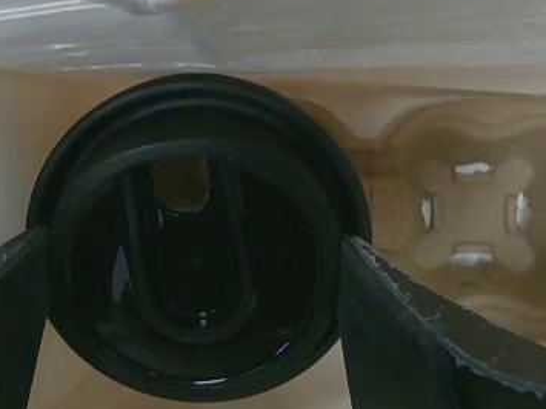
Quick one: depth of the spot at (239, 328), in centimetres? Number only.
14.8
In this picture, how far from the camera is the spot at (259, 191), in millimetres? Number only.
142
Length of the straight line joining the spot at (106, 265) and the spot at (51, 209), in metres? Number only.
0.019
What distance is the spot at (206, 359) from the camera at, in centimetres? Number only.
15.2
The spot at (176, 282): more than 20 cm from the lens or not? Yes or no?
no
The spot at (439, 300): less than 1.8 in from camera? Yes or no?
no
